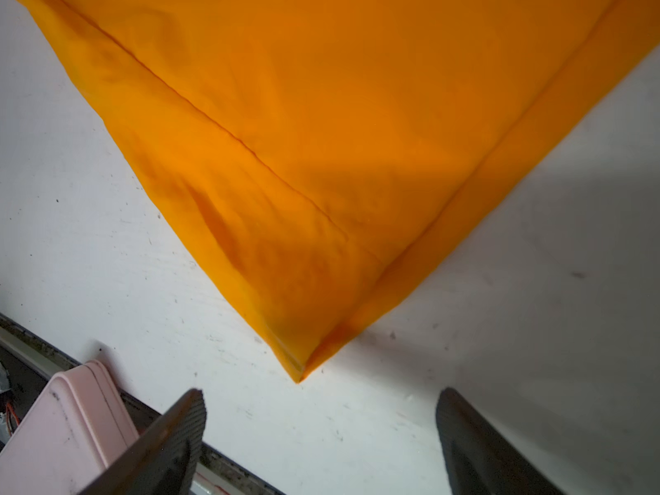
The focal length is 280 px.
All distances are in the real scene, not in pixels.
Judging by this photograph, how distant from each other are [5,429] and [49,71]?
374mm

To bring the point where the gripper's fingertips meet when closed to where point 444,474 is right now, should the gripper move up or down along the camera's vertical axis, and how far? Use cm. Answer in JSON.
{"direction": "down", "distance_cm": 3.6}

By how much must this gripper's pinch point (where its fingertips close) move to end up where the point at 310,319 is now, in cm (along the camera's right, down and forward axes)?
(-0.5, -1.9, 3.0)

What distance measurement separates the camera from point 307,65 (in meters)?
0.111

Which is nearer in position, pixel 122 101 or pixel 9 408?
pixel 122 101

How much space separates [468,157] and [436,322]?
5.7 cm

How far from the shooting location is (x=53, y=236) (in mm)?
231

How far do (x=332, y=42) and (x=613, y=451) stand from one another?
0.161 meters

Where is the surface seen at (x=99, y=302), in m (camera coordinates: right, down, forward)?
(-0.179, 0.040, 0.211)

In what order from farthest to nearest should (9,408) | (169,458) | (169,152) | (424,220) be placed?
(9,408) → (169,152) → (424,220) → (169,458)

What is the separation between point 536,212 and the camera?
3.53 inches

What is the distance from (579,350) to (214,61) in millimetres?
176

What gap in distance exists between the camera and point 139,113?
14.8 cm

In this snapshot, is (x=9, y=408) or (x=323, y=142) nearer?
(x=323, y=142)

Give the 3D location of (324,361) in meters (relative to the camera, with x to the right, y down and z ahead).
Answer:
(-0.003, 0.048, 0.126)

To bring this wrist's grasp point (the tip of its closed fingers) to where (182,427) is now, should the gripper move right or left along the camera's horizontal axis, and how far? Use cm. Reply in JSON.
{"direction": "left", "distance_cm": 3.8}

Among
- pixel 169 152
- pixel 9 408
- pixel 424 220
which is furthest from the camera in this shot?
pixel 9 408

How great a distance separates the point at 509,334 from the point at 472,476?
4.2cm

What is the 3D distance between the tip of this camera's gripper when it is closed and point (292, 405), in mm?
57

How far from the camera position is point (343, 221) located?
0.113m

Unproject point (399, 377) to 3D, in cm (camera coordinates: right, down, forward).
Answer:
(2.9, 5.0, 11.6)

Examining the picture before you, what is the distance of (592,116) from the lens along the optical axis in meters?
0.081

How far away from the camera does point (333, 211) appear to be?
0.375ft

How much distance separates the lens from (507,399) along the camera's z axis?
0.329 ft

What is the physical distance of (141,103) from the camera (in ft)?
0.477

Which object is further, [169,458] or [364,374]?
[364,374]

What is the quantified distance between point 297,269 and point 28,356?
0.347 metres
